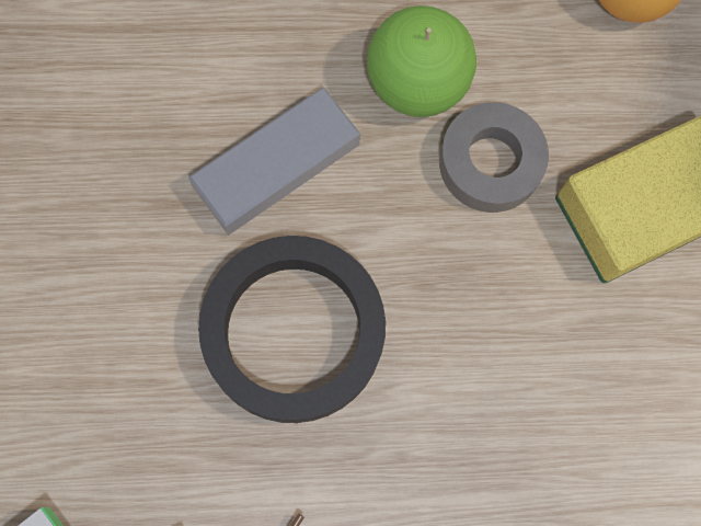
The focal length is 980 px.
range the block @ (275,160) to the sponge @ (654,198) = 22.1 centimeters.
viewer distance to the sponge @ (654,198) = 56.1 centimeters.
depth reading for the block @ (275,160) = 57.6 centimeters.
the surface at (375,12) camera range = 62.5 centimeters.
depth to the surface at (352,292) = 55.6 centimeters.
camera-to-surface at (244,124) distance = 60.4 centimeters.
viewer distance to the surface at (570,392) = 57.0 centimeters.
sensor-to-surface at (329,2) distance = 62.6 centimeters.
